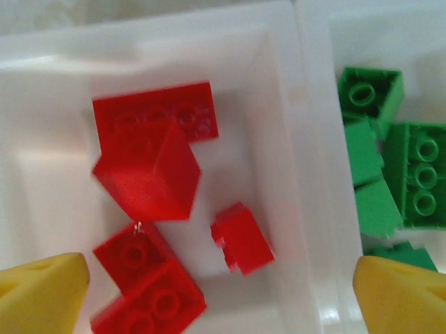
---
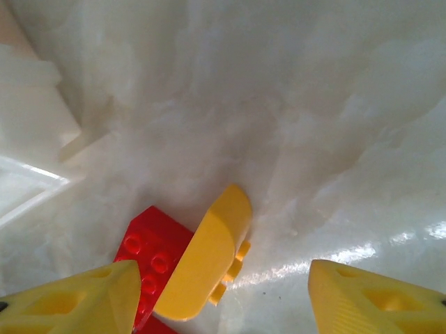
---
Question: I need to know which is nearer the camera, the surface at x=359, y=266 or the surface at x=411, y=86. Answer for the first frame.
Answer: surface at x=359, y=266

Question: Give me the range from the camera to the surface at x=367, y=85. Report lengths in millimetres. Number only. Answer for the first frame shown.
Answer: 156

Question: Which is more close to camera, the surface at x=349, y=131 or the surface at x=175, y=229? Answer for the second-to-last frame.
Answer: surface at x=349, y=131

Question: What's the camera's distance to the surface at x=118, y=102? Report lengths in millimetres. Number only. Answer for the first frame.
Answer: 146

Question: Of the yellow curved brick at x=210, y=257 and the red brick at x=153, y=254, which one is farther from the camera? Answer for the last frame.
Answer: red brick

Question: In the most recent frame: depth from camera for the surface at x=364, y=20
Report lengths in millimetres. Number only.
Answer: 99

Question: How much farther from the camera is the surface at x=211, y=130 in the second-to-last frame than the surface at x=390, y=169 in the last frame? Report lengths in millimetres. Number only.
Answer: 43

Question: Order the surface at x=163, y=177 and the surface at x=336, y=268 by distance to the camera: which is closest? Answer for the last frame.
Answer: surface at x=336, y=268

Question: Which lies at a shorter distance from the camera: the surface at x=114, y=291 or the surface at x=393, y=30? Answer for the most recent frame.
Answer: surface at x=114, y=291

